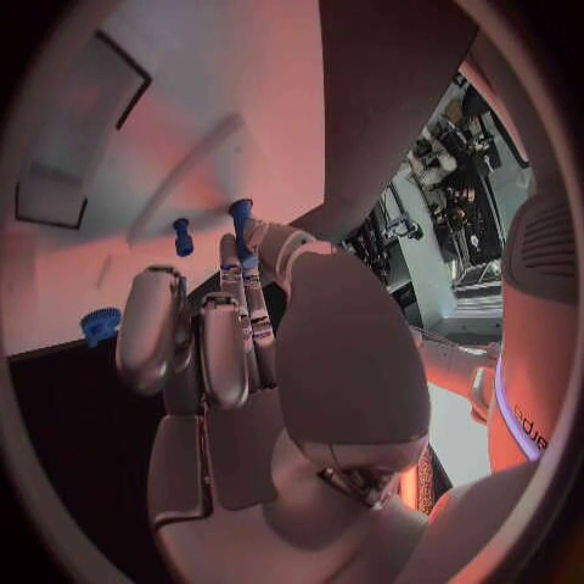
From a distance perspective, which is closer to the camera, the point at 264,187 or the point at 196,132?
the point at 196,132

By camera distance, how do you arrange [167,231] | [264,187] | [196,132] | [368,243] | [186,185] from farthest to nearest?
[368,243], [264,187], [167,231], [186,185], [196,132]

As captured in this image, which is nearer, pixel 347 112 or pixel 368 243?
pixel 347 112

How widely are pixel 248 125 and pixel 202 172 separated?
0.116 feet

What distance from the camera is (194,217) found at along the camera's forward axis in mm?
108

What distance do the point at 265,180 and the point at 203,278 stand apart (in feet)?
0.570

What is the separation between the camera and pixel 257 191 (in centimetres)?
12.9

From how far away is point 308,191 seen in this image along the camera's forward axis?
174mm

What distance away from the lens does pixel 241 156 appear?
90 millimetres

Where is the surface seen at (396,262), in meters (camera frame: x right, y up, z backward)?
(0.979, 0.205, -1.291)

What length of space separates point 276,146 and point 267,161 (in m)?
0.012

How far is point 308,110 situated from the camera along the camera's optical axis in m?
0.080

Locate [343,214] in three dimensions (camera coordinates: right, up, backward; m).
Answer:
(0.115, 0.126, -0.315)

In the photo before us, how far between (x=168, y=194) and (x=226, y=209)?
0.172 feet

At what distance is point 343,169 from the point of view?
16.4cm

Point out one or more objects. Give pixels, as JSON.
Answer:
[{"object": "white robot body panel", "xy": [535, 365]}]

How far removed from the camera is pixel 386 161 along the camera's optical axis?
0.591 feet

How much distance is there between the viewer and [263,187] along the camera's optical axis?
129mm
